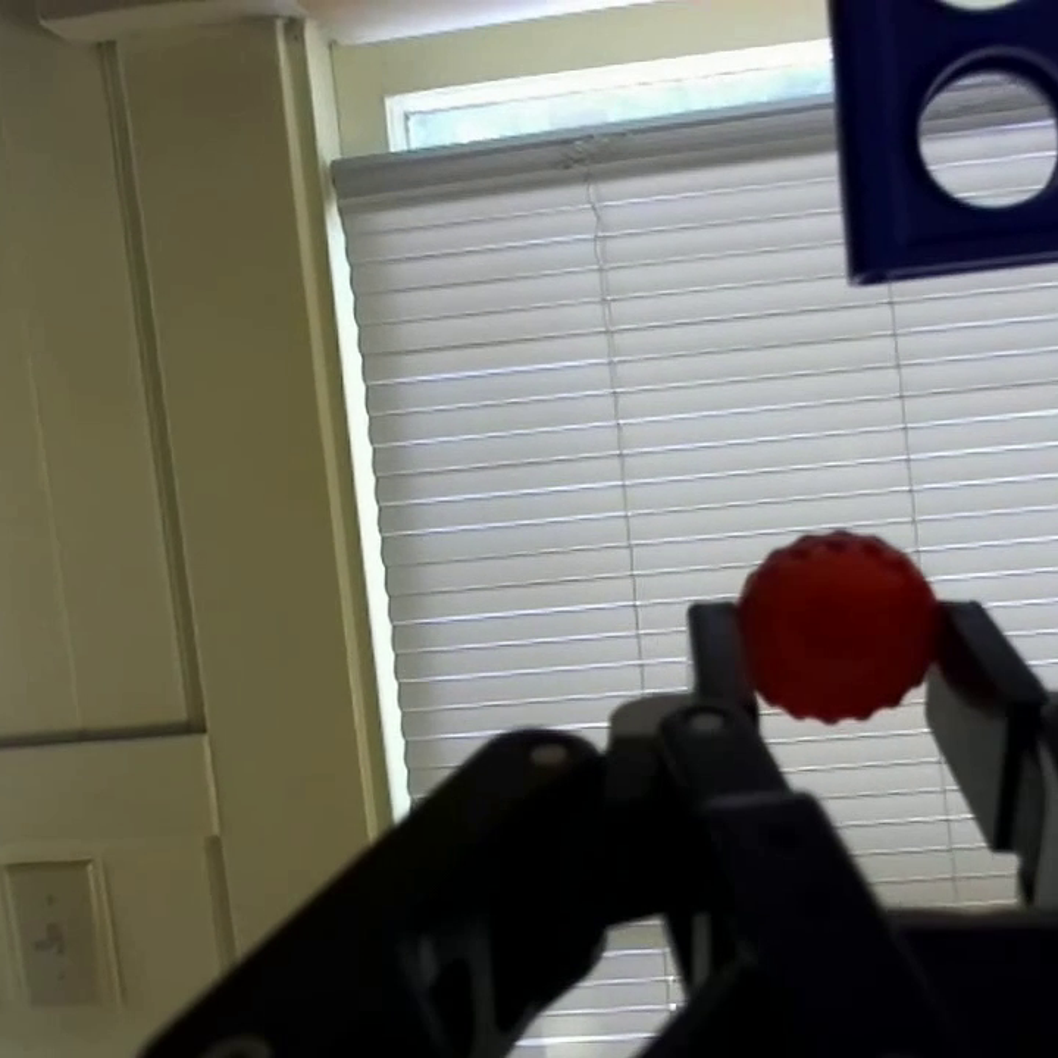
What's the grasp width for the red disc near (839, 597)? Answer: About 2.8 centimeters, judging by the image.
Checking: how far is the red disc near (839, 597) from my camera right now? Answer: The red disc near (839, 597) sits about 15.8 centimeters away.
